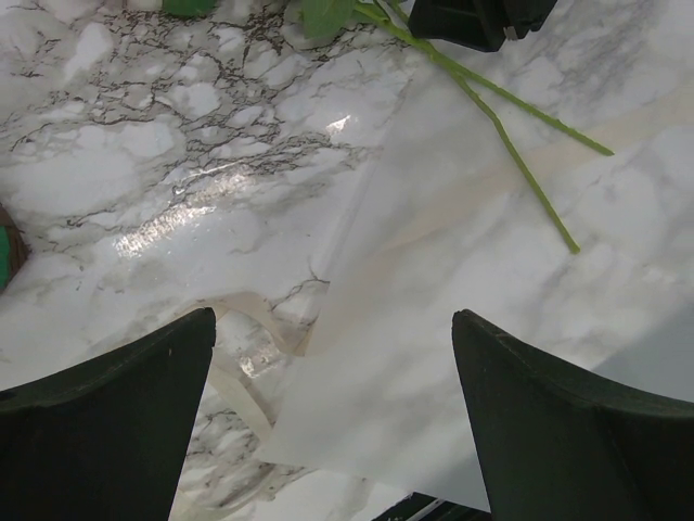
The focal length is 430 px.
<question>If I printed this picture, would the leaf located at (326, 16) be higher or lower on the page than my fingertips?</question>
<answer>The leaf located at (326, 16) is higher in the picture.</answer>
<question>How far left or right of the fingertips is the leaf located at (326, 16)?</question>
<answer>0.8 centimeters to the left, roughly.</answer>
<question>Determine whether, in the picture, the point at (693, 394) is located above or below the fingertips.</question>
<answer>In the picture, the point at (693, 394) is below the fingertips.</answer>
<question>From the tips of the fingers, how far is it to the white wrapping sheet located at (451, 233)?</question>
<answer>Something like 21.8 centimeters.</answer>
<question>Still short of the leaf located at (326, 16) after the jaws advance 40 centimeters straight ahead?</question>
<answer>Nope</answer>
